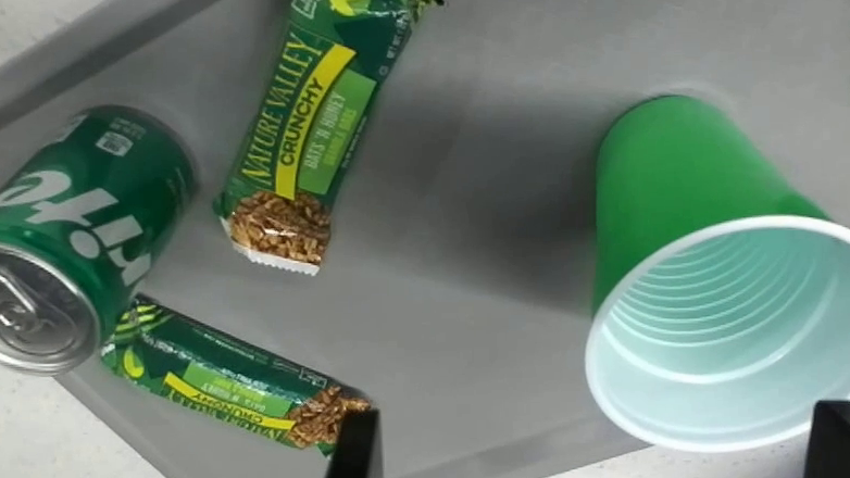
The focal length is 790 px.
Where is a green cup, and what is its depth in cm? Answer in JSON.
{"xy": [750, 309], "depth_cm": 29.2}
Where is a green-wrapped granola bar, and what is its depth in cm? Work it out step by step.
Position in the image: (171, 354)
Edge pixels: (218, 418), (250, 344)
Size in the image = sqrt((250 - 218)^2 + (418 - 344)^2) = 81 px
Real size: about 4.0 cm
Depth = focal length * real size / size in the image = 790 * 4.0 / 81 = 39.0 cm
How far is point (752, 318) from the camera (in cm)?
29.0
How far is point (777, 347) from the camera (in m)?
0.281
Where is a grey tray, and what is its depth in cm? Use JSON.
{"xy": [436, 316], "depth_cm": 38.7}
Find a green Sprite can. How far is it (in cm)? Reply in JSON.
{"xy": [45, 262], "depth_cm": 24.5}
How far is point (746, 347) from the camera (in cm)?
28.8
